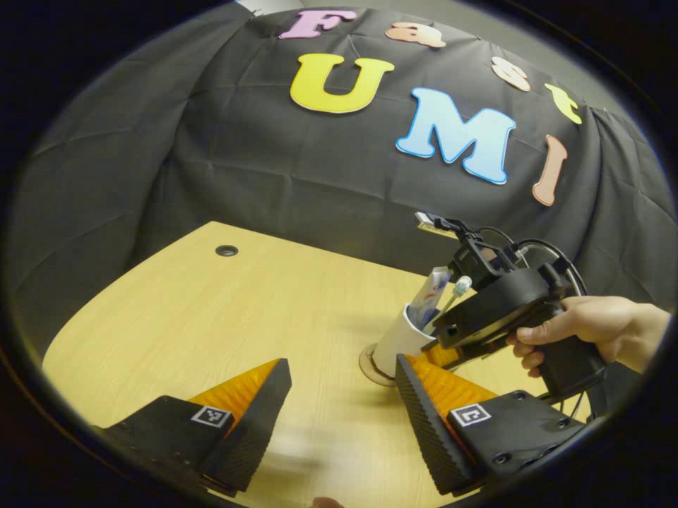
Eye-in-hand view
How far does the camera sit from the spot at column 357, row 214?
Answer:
769 mm.
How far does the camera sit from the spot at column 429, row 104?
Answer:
577 mm.
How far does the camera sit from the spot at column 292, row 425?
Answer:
205 mm.
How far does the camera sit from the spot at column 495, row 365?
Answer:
362 mm.
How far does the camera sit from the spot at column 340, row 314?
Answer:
448 mm.
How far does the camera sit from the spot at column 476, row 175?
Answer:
647 mm.
